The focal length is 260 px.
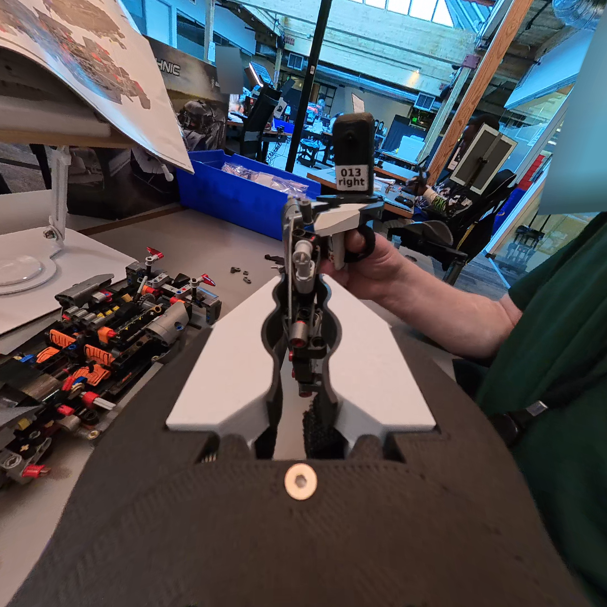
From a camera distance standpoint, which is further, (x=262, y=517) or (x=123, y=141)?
(x=123, y=141)

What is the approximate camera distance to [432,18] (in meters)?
4.94

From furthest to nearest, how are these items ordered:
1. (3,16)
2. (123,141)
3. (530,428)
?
(123,141), (530,428), (3,16)

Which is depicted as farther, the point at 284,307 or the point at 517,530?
the point at 284,307

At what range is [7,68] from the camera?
195 millimetres

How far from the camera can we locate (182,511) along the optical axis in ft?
0.15

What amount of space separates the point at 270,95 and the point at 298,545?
2737mm

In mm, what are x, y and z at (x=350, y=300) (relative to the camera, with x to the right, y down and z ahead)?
(20, -1, 109)

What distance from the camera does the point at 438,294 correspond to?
1.161ft

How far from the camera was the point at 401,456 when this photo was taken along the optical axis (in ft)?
0.19

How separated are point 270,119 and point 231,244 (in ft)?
10.99

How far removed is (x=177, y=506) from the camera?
46 millimetres

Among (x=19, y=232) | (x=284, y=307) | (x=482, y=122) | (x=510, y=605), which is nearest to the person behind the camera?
(x=510, y=605)

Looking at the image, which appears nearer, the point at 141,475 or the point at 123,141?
the point at 141,475

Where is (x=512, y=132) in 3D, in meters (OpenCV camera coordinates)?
(3.978, -3.263, 4.907)

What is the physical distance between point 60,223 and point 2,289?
10.6cm

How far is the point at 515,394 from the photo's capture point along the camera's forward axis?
285 mm

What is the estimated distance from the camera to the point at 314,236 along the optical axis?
13.9 centimetres

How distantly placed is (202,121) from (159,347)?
550mm

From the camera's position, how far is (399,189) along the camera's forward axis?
2.29 meters

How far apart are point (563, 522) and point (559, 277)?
0.814ft

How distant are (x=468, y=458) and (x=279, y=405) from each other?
0.17m

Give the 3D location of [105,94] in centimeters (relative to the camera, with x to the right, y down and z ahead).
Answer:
(-20.5, -21.7, 26.4)
